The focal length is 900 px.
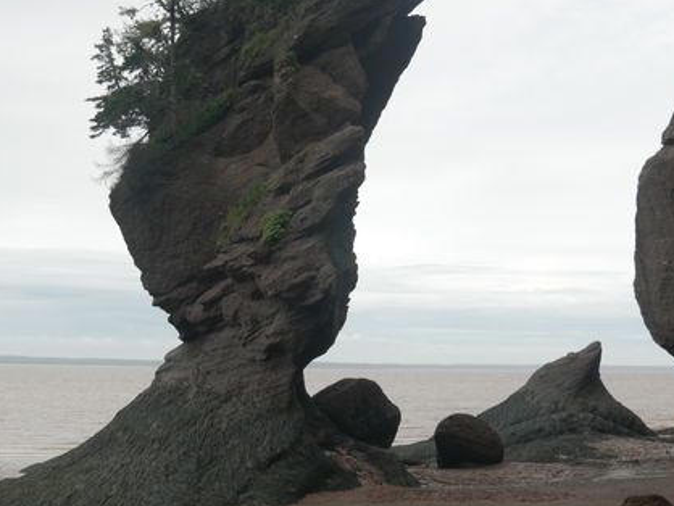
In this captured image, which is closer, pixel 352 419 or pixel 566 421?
pixel 352 419

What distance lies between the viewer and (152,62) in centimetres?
2920

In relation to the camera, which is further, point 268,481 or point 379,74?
point 379,74

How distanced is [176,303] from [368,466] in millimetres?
7445

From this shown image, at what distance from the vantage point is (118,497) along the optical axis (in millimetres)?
21349

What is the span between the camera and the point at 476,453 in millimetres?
30948

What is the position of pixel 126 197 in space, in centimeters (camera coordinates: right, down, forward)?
(-641, -170, 2771)

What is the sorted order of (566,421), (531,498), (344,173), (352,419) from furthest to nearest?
(566,421) → (352,419) → (344,173) → (531,498)

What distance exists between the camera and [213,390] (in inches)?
936

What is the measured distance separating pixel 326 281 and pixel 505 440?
669 inches

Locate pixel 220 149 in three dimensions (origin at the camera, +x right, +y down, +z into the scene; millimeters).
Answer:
(-3555, -3166, 27595)

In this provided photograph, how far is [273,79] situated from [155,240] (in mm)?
6006

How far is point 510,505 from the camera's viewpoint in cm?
1869

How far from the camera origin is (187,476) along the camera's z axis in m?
21.5

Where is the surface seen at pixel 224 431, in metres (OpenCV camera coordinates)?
(-2.80, 4.45, 22.63)

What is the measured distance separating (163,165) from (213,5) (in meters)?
5.95

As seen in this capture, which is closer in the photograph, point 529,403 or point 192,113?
point 192,113

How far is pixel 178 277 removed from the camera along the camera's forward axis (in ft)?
87.7

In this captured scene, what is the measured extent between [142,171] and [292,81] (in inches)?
211

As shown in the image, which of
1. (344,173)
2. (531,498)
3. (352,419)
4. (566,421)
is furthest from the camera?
(566,421)

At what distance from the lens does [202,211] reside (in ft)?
88.5

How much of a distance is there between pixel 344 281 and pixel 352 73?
254 inches

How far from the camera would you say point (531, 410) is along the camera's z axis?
1527 inches
